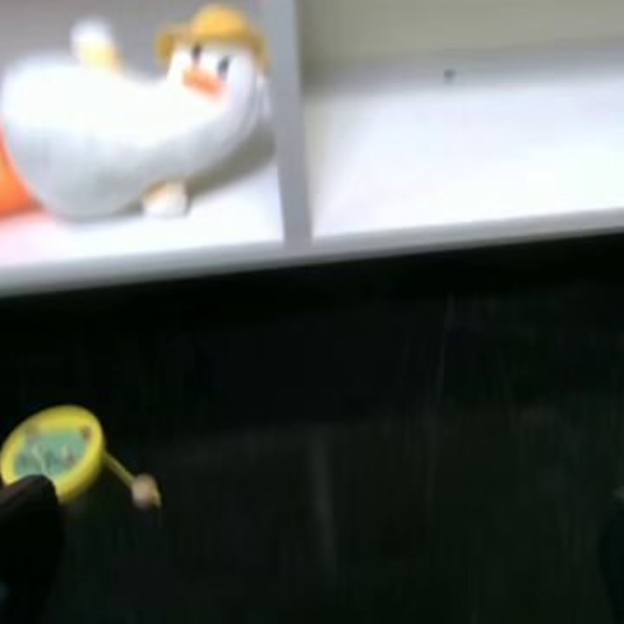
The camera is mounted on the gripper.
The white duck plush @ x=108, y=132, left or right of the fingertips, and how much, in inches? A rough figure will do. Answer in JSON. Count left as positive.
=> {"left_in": 4}
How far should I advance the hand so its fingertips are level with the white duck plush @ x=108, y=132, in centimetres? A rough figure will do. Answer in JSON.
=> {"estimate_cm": 17}
